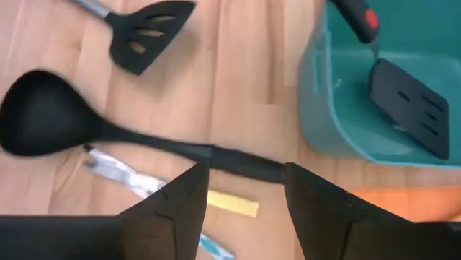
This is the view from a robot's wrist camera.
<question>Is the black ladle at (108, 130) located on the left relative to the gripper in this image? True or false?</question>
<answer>True</answer>
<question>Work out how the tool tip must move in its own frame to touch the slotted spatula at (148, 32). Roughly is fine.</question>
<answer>11 cm left, 7 cm up, 23 cm forward</answer>
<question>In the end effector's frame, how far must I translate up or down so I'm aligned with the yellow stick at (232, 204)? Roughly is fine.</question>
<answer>12 cm down</answer>
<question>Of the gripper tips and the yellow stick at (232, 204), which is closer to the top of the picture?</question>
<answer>The gripper tips</answer>
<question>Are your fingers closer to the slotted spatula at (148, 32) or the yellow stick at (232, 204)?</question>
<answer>The yellow stick</answer>
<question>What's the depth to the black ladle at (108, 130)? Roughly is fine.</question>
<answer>About 28 cm</answer>
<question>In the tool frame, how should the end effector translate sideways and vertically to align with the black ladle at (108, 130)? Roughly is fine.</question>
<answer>16 cm left, 4 cm down</answer>
